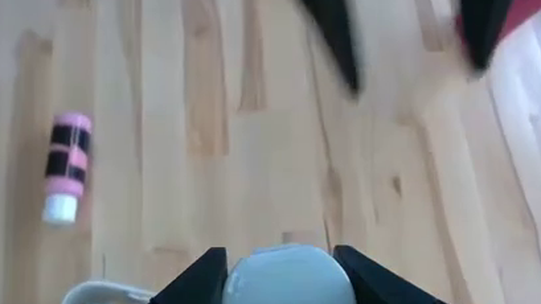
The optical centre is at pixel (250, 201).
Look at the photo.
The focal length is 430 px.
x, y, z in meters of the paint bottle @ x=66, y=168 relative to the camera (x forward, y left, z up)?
(0.376, 0.158, 0.024)
